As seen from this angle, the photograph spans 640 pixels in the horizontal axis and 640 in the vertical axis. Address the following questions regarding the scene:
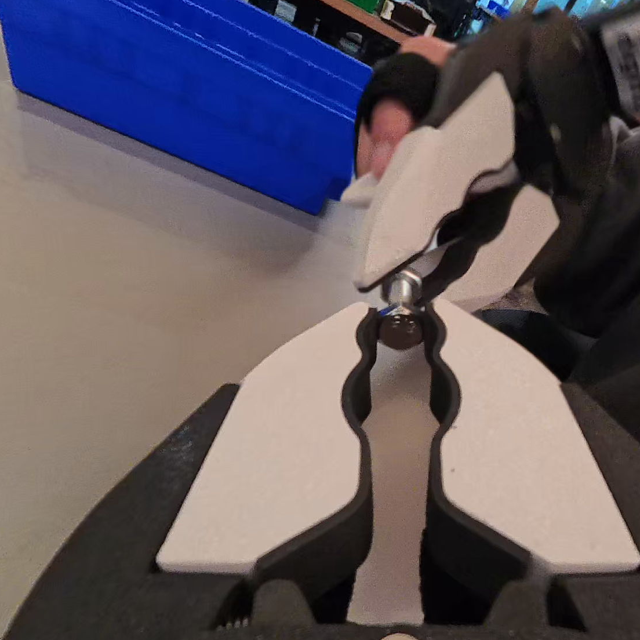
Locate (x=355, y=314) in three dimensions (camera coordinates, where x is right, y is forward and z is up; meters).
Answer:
(0.010, 0.117, 0.001)

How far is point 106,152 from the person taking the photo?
1.414 feet

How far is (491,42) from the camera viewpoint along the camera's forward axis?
0.526ft

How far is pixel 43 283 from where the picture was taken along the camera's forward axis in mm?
307

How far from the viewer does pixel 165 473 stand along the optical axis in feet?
0.26

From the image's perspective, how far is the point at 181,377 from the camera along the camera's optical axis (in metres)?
0.28

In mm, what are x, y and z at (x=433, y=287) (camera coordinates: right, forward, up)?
(41, 158, 11)

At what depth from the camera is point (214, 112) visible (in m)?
0.42

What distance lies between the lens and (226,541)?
0.07 metres

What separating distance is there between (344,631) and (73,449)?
0.719 ft

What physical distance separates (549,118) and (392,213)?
0.09m

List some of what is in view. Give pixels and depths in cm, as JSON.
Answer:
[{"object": "grey table", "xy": [30, 296], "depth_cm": 29.7}, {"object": "blue bin", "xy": [162, 73], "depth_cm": 41.0}, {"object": "nut", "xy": [403, 287], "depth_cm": 14.3}]

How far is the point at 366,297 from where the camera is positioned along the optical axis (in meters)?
0.40
